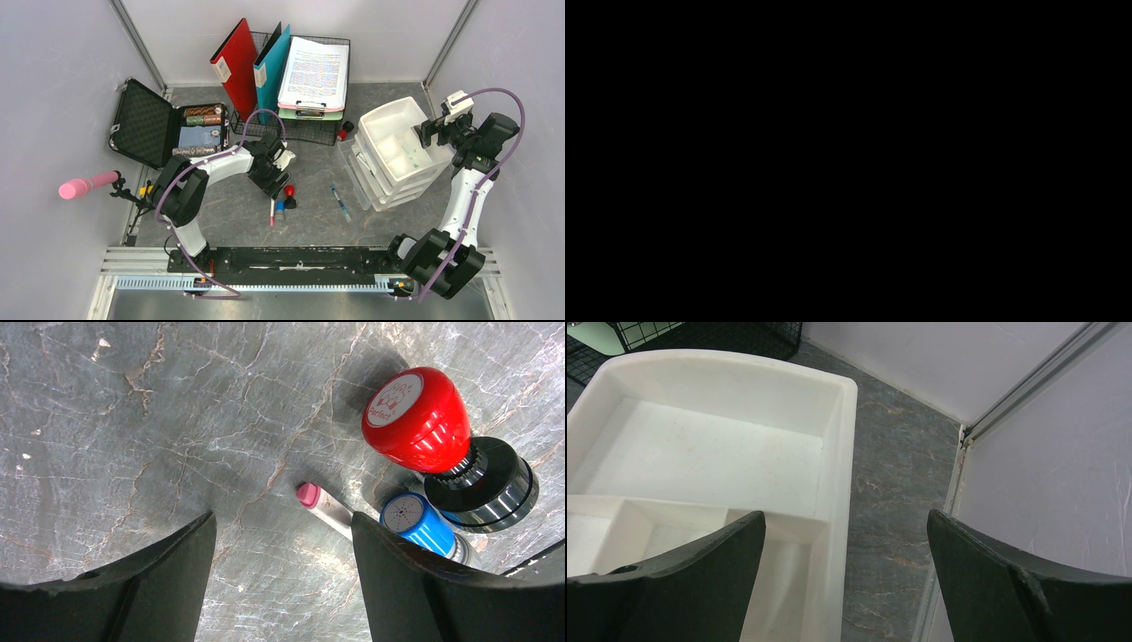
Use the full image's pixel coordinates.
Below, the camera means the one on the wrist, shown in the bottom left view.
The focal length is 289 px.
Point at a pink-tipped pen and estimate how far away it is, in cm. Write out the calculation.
Location: (323, 503)
Endpoints: (321, 519), (336, 500)
Span in the image = √((336 − 321)² + (519 − 500)²) = 24 px
True span ≈ 1.2 cm
Distance = focal length × true span / span in the image = 289 × 1.2 / 24 = 14.5 cm
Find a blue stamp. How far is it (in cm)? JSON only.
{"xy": [416, 522], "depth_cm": 13.8}
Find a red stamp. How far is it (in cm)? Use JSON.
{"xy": [416, 419], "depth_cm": 9.5}
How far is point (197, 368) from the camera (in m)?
0.11
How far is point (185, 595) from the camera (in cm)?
10.3
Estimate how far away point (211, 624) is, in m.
0.21
